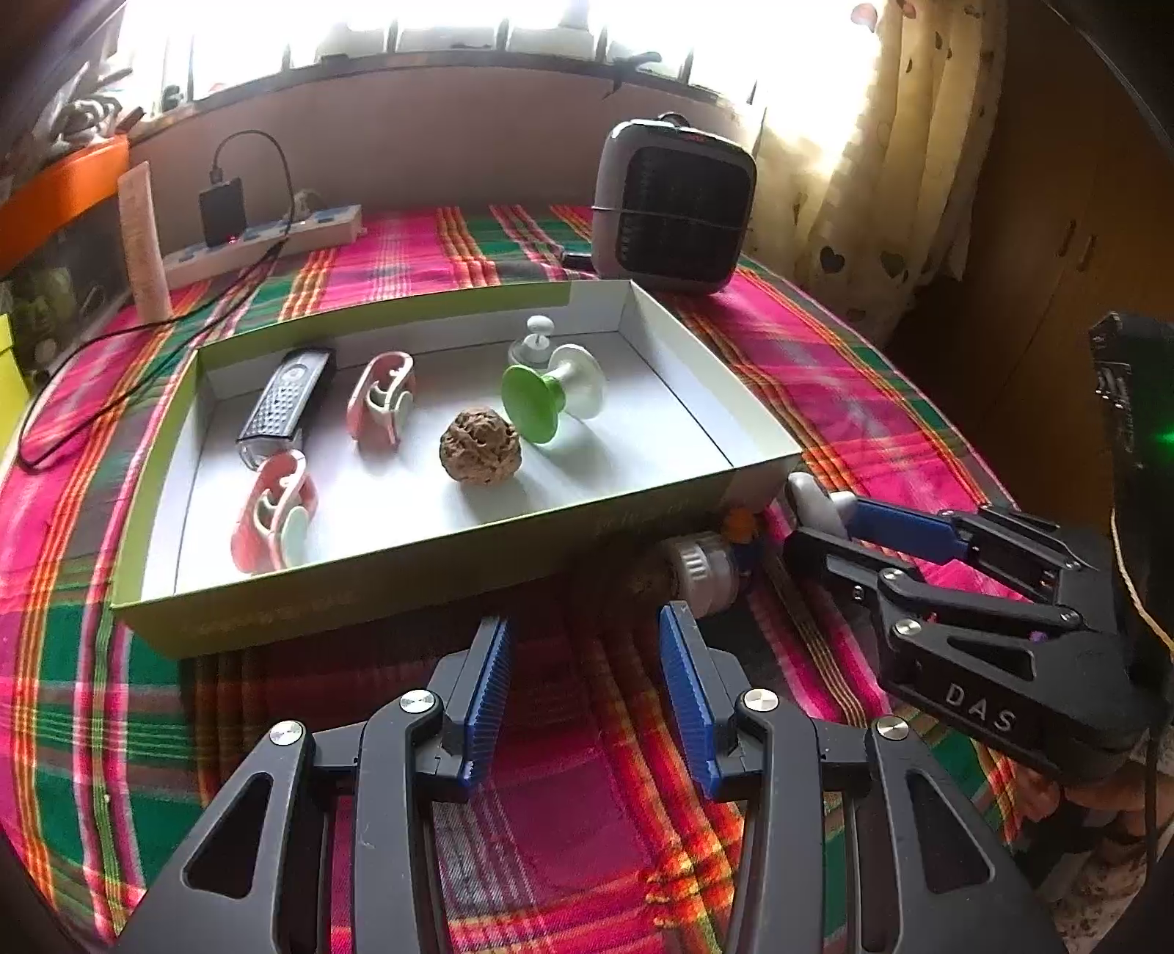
Prompt: For a loop over y counting down from height-1 in top-left-origin pixel coordinates, which is reached first, the dark remote or the grey fan heater? Return JSON.
Response: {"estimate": "the dark remote"}

Prompt: To fix the centring error on the dark remote, should the camera be rotated right or left? Return JSON.
Response: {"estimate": "left"}

Prompt: Which thirds line could the dark remote reach without crossing the centre of the frame: right or left? Return JSON.
Response: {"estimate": "left"}

Prompt: Would the walnut lead if the walnut and the grey fan heater got reeled in toward the camera together? Return JSON.
Response: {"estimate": "yes"}

